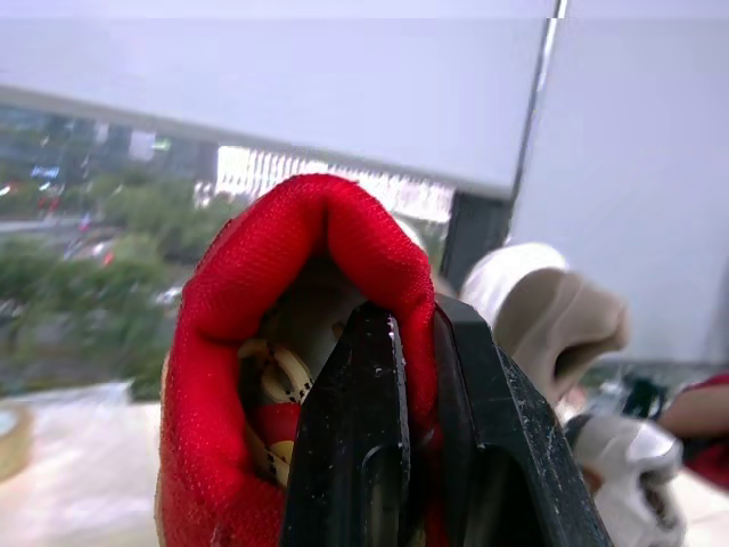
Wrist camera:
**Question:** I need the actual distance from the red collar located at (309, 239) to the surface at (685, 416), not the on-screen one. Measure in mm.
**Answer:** 1099

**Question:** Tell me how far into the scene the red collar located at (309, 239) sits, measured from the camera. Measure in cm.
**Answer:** 7.9

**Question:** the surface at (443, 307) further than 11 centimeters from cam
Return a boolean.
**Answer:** False

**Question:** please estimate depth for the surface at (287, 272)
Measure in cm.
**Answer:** 7.8

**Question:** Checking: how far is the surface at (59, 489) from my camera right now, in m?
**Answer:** 0.421

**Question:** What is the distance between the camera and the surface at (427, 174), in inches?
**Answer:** 42.3

